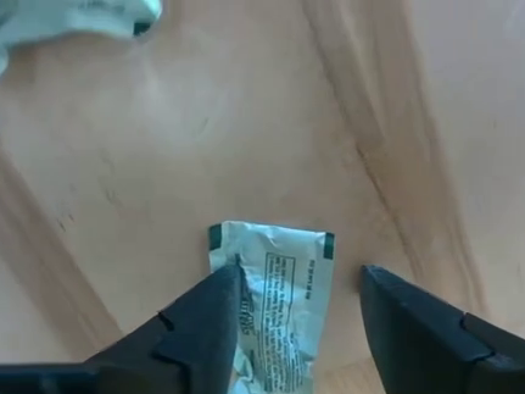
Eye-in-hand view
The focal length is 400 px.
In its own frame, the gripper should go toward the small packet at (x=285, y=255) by 0.7 centimetres to the left and 1.5 centimetres up.
